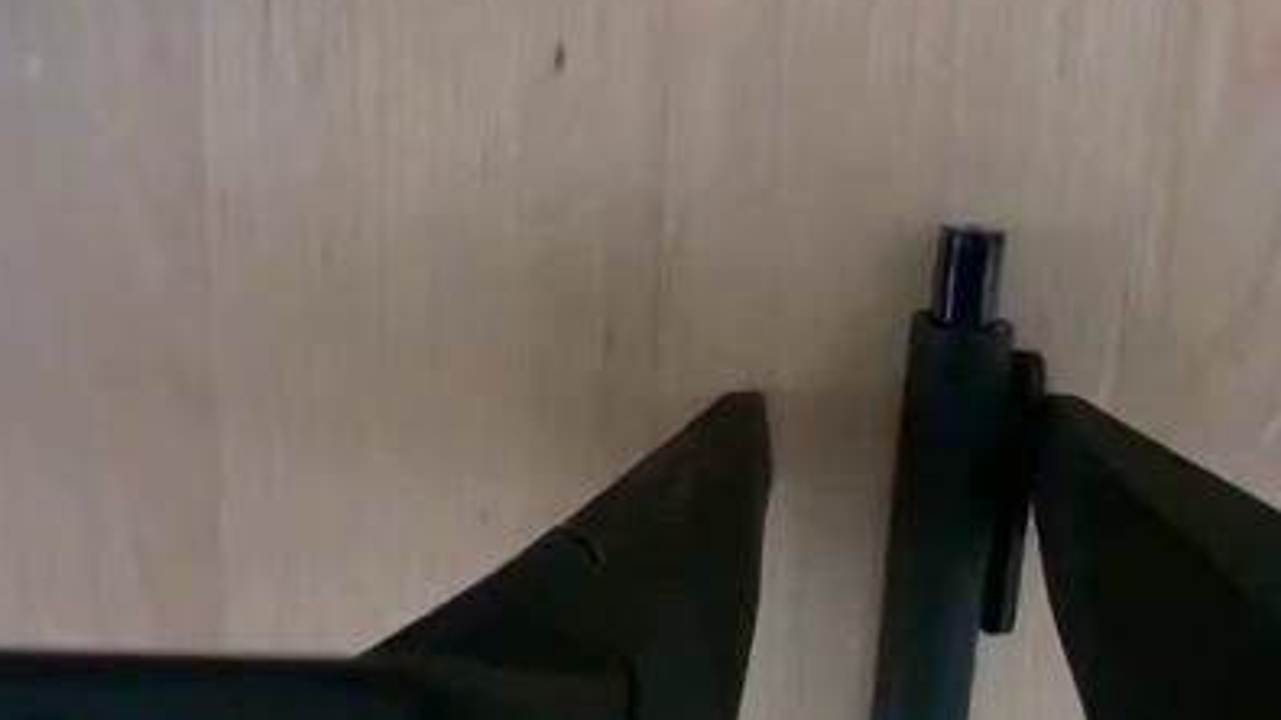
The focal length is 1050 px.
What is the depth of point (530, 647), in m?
0.057
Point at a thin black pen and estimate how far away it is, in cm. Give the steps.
Location: (948, 478)
Endpoints: (889, 528), (1024, 542)
Apparent size = sqrt((1024 - 889)^2 + (542 - 528)^2) = 136 px
True size ≈ 1.3 cm
Distance from the camera = focal length * true size / apparent size = 1050 * 1.3 / 136 = 10.0 cm
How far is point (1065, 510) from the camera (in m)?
0.089
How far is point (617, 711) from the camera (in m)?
0.055
